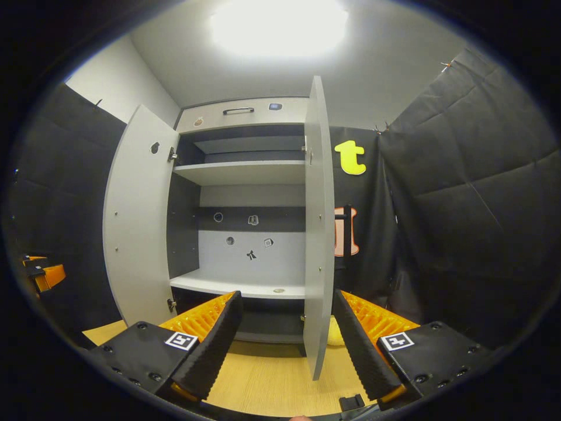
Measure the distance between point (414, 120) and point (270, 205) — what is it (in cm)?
91.5

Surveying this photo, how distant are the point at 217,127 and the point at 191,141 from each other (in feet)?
0.50

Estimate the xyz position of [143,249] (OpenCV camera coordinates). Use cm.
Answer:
(-39.4, 12.2, 42.3)

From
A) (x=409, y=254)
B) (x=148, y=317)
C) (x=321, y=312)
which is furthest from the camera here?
(x=409, y=254)

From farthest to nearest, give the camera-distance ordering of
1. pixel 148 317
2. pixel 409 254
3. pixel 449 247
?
1. pixel 409 254
2. pixel 449 247
3. pixel 148 317

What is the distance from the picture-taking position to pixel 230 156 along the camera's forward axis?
84.6 centimetres

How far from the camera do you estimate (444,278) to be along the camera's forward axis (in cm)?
53.3

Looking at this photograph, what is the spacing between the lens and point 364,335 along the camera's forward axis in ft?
0.23

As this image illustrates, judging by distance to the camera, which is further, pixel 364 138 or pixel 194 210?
pixel 364 138

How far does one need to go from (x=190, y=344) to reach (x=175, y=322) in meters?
0.03

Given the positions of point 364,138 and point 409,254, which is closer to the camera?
point 409,254

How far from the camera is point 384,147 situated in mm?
1056

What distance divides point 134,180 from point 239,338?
67.1 cm

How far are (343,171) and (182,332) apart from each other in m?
1.17

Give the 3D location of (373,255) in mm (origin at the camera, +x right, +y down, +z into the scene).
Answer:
(544, 302, 982)

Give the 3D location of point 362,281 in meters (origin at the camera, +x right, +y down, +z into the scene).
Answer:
(0.480, 0.477, 0.966)

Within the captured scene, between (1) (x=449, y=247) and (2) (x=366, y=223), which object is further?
(2) (x=366, y=223)

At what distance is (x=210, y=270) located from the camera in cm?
76.7

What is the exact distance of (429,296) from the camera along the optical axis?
0.61 m

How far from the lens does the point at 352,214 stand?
1038mm

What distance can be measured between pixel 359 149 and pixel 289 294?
1.08m

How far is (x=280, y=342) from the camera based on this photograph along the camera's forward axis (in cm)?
50.2

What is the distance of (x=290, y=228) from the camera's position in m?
0.80
